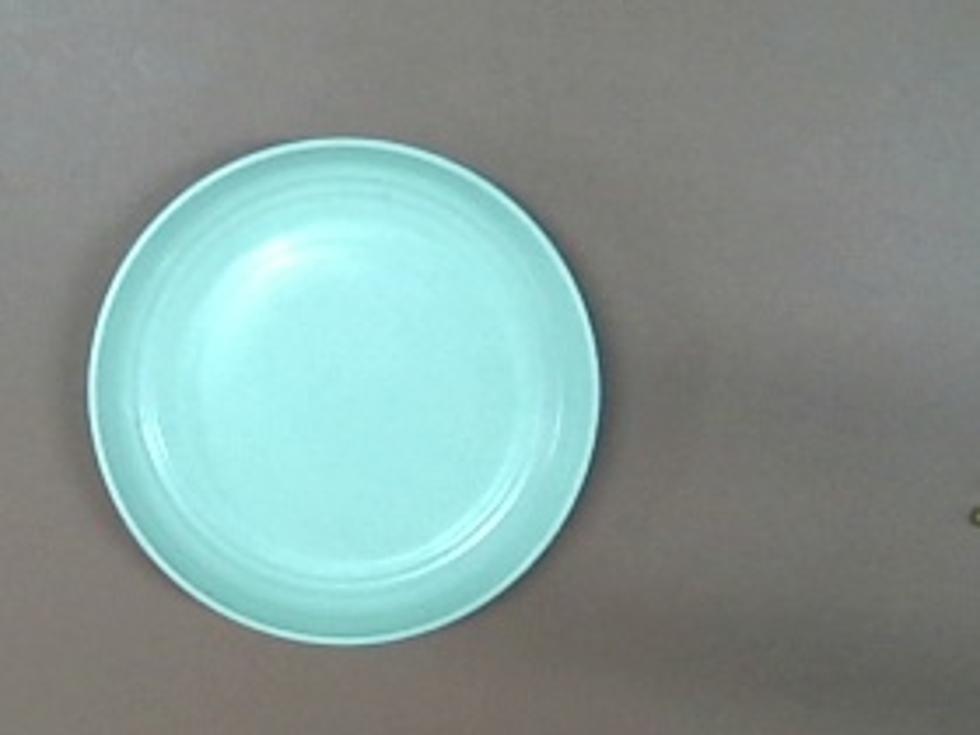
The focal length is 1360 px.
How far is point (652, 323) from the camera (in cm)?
54.4
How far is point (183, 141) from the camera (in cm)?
53.4
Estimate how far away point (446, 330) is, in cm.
54.2
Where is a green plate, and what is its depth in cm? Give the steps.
Position in the image: (344, 351)
Endpoints: (92, 392), (596, 392)
Size in pixels = 596 - 92 = 504 px
Actual size: about 19.7 cm
Depth = focal length * actual size / size in pixels = 1360 * 19.7 / 504 = 53.2 cm
